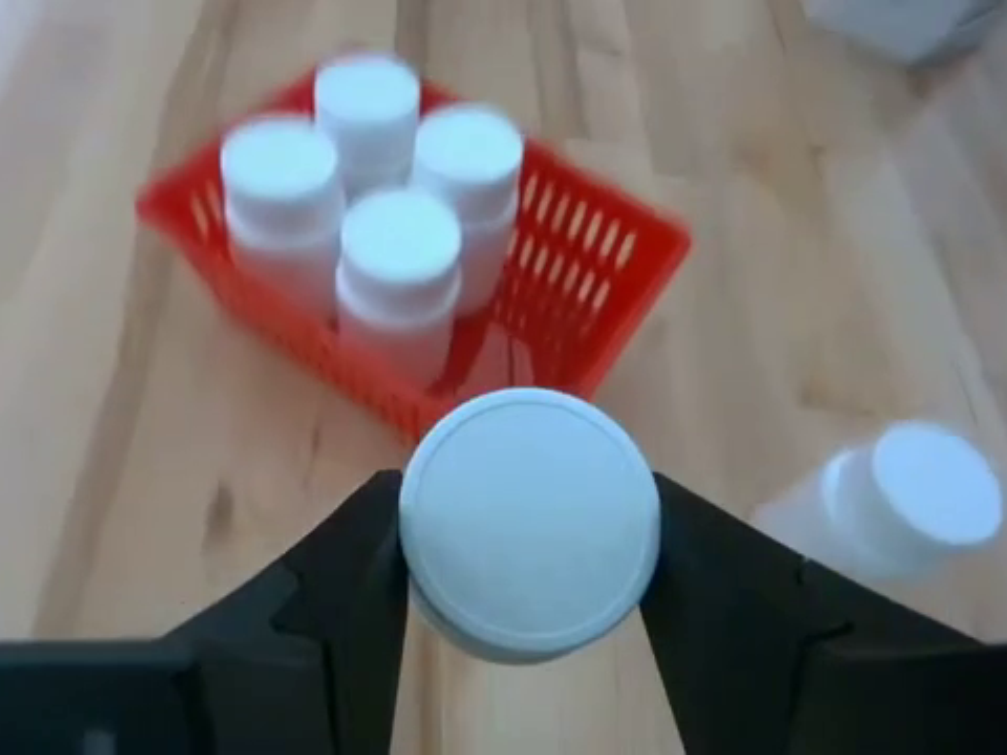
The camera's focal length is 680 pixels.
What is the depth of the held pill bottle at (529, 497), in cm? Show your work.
Real size: about 3.7 cm
Edge pixels: (529, 389), (529, 663)
Size in pixels = 663 - 389 = 274 px
Distance from the camera = focal length * real size / size in pixels = 680 * 3.7 / 274 = 9.2 cm
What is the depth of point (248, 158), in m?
0.205
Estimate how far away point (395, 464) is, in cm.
24.0
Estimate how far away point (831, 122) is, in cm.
36.5
